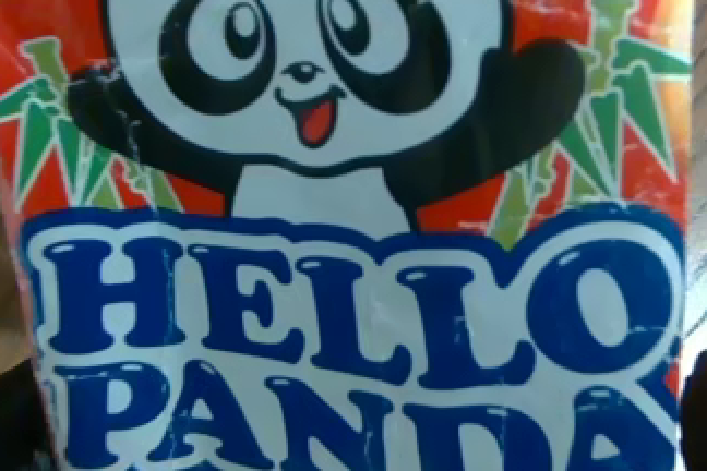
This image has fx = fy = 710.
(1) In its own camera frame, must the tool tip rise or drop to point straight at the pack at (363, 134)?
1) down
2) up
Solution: 2) up
